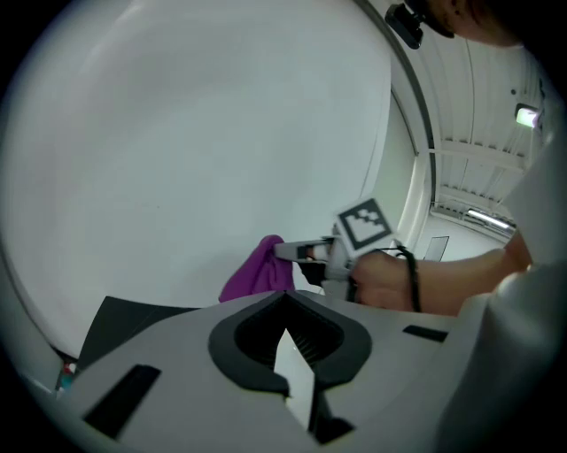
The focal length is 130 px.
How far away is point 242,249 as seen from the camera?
0.34 metres

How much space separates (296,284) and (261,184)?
0.38m

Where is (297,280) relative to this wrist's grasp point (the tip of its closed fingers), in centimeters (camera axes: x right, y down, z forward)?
(4.2, 15.5, 37.2)

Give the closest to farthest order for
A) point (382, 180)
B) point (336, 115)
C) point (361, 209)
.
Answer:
point (361, 209)
point (336, 115)
point (382, 180)

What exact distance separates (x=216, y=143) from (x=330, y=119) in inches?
13.78

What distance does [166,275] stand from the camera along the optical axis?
25.5 centimetres

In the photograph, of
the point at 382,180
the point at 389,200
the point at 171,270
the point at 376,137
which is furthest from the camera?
the point at 389,200

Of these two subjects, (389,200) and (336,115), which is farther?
(389,200)

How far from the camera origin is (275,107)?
26.2 centimetres

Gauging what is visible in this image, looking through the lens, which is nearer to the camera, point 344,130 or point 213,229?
point 213,229

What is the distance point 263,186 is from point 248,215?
80 millimetres

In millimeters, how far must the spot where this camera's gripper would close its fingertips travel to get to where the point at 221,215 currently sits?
246

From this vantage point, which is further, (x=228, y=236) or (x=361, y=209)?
(x=228, y=236)

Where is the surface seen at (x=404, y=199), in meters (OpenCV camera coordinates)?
(1.694, -0.374, 1.490)

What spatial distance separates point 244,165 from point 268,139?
3.51 inches

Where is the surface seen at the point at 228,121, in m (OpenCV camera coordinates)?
(-0.119, -0.223, 0.229)

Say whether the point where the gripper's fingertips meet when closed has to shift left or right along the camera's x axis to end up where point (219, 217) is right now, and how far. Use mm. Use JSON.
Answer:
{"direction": "left", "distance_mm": 156}

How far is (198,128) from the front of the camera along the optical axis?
207mm

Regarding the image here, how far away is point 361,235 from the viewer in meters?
0.14

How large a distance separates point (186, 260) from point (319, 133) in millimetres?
496

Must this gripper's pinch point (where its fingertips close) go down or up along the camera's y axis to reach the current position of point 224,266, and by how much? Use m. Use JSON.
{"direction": "down", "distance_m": 0.055}

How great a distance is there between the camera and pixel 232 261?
33.5 centimetres

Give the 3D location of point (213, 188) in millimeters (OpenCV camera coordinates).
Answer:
(-152, -80, 262)

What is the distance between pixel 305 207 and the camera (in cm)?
39.6

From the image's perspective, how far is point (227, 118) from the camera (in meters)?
0.23

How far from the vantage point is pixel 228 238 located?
31.2 centimetres

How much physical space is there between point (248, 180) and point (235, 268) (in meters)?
0.23
